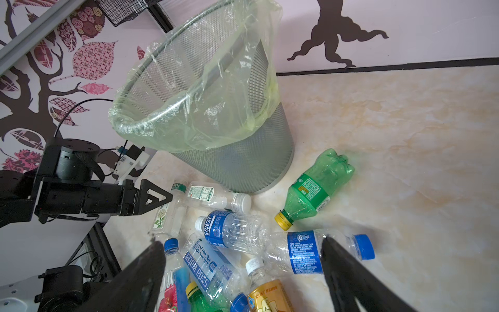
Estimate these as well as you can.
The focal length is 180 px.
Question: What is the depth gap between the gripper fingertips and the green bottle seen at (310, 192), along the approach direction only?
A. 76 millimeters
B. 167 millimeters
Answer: B

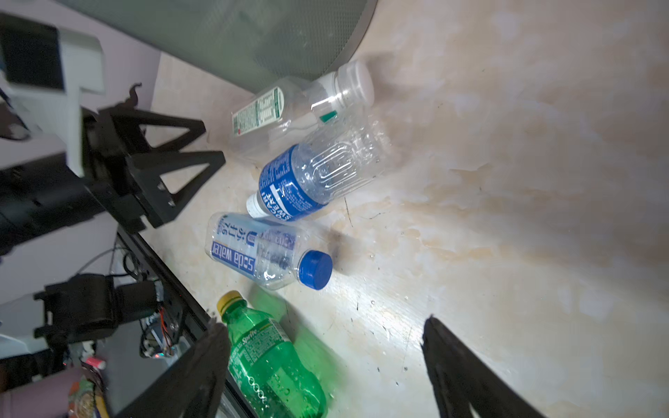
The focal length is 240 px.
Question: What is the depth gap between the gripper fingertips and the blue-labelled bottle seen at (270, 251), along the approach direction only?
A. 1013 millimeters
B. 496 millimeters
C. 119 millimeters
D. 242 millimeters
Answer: C

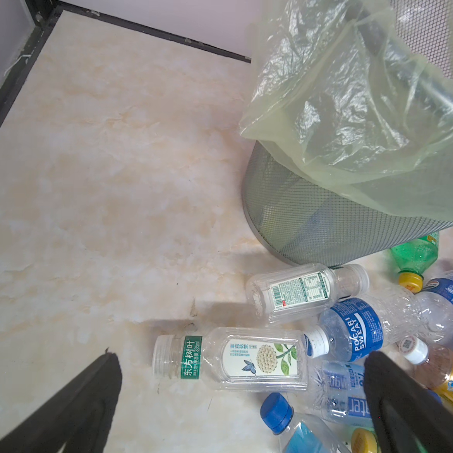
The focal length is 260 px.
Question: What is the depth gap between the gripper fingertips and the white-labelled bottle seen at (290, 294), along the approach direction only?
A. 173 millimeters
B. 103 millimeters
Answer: A

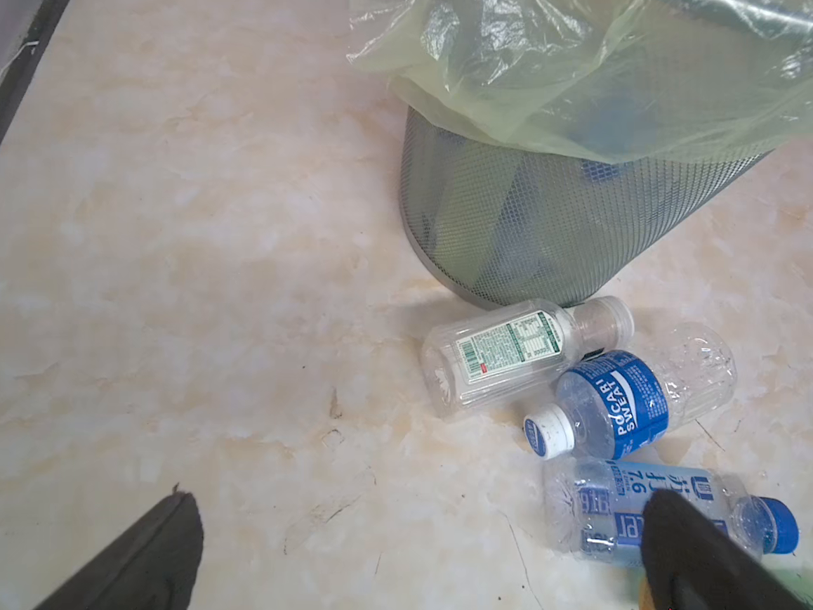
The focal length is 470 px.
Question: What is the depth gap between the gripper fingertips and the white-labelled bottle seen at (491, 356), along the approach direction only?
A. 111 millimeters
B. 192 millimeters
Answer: B

